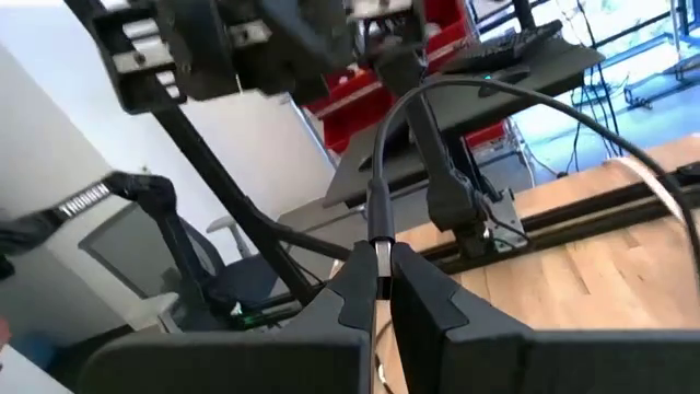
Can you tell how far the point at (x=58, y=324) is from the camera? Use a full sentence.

Relative to the camera, the point at (x=58, y=324) sits at a depth of 3.480 m.

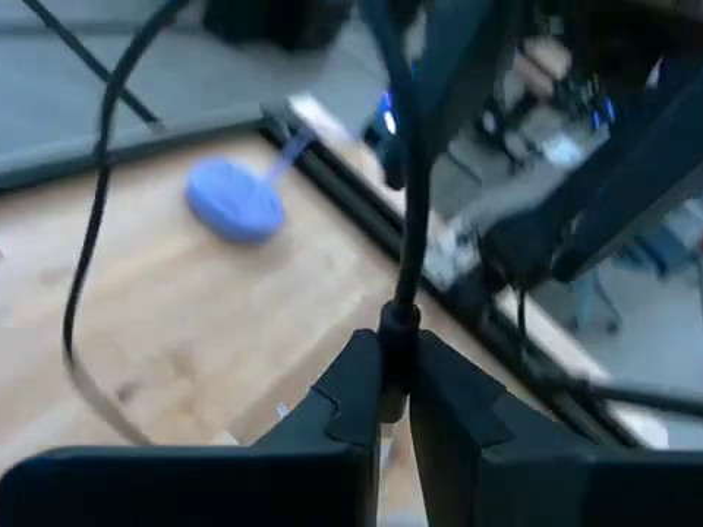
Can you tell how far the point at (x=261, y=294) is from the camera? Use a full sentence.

Relative to the camera, the point at (x=261, y=294) sits at a depth of 0.479 m.

